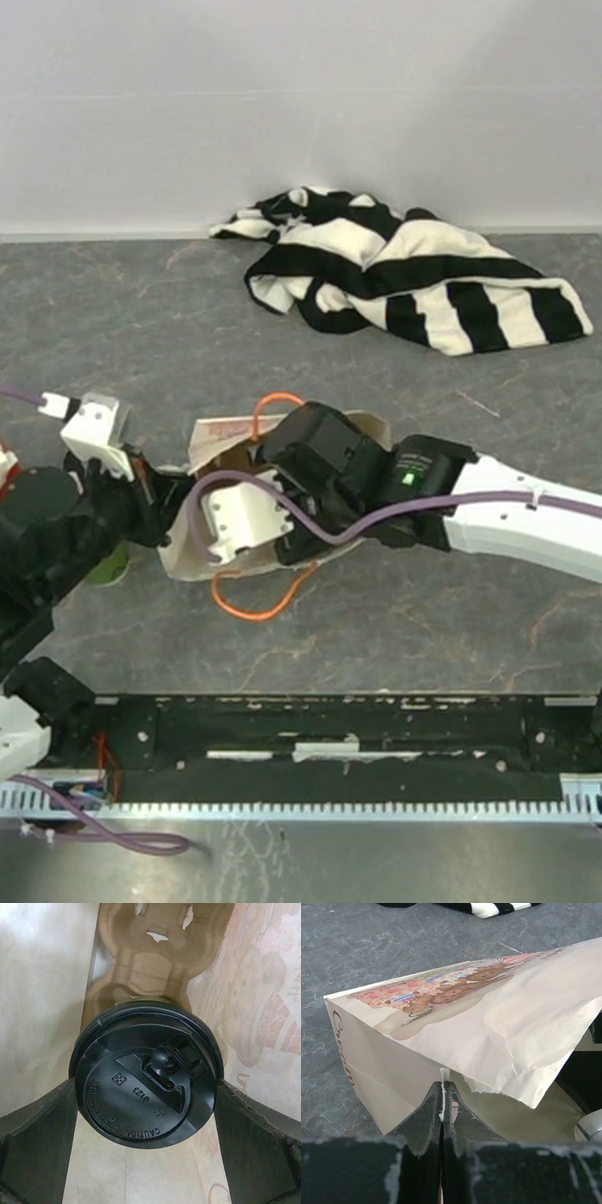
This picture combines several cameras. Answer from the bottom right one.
Q1. Which one is less deep in the scene, the spot at (x=560, y=1110) or the bag at pixel (x=478, y=1022)?
A. the spot at (x=560, y=1110)
B. the bag at pixel (x=478, y=1022)
A1. B

Q2. From where the camera stands, is the spot at (x=448, y=936) or the spot at (x=396, y=1075) closer?
A. the spot at (x=448, y=936)
B. the spot at (x=396, y=1075)
A2. B

Q3. whether the spot at (x=366, y=1048) is farther from the viewer than the spot at (x=505, y=1047)
A. Yes
B. No
A3. A

Q4. I need to know if the spot at (x=551, y=1133) is closer than 6.6 inches to the camera.
A. Yes
B. No
A4. B

Q5. What's the distance to the spot at (x=542, y=1131) from the camera position?
A. 6.0 inches
B. 9.2 inches
A5. B

